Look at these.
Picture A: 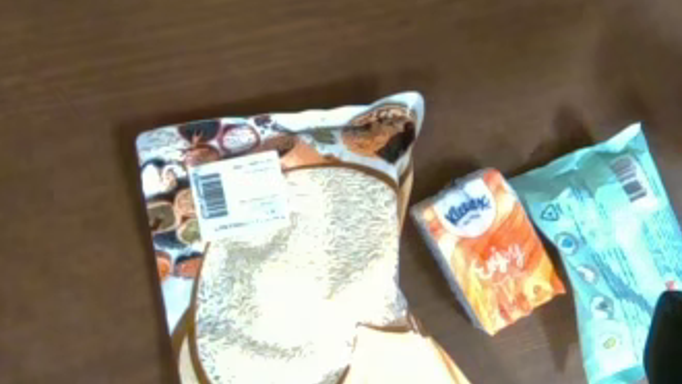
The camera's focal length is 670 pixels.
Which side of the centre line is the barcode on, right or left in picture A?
right
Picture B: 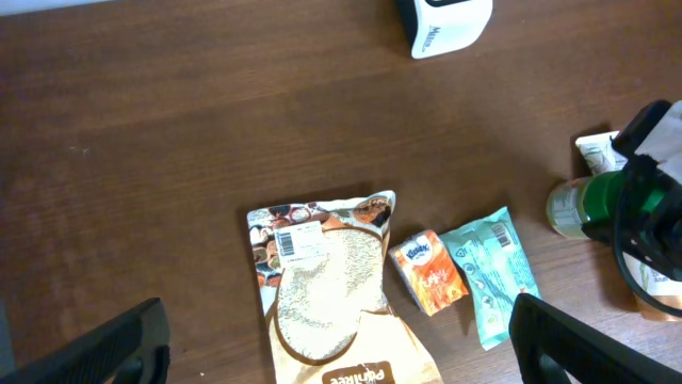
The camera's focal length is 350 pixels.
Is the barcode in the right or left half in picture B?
right
